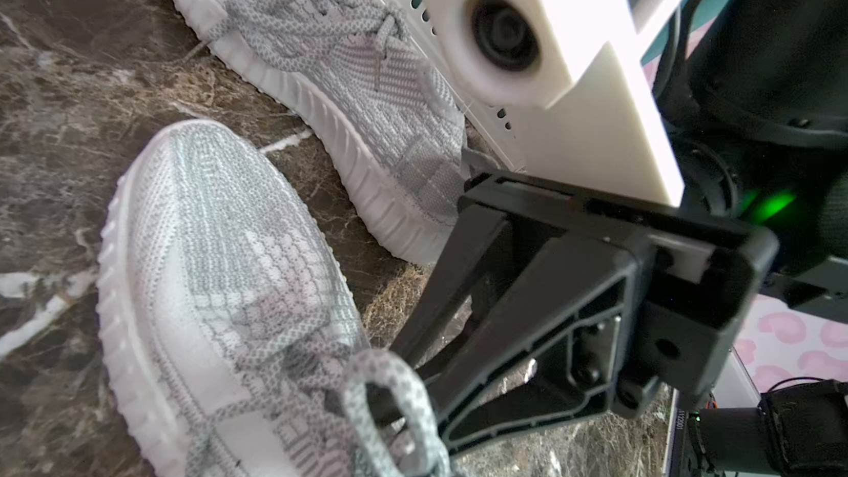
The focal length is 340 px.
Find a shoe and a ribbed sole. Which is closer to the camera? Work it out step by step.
Shoe: at (326, 50), depth ≈ 16.2 cm
Ribbed sole: at (405, 232), depth ≈ 19.8 cm
Comparison: 16.2 < 19.8
Answer: shoe
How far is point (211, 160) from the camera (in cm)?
14.6
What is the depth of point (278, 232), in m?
0.150
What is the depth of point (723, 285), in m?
0.094
